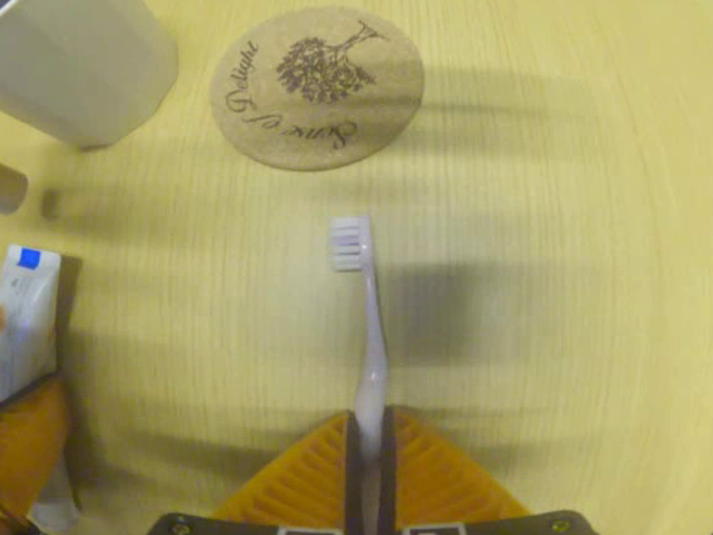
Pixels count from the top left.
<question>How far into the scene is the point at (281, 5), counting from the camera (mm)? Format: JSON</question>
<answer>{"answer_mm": 158}</answer>
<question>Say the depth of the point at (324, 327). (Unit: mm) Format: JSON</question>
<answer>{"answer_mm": 139}</answer>
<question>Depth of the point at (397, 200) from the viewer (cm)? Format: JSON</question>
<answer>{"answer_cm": 14.3}</answer>
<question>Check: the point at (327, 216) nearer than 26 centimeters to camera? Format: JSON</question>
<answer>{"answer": true}</answer>
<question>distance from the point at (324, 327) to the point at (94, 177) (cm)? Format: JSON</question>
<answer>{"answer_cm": 12.4}</answer>
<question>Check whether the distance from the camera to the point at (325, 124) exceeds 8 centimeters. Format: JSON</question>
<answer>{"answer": true}</answer>
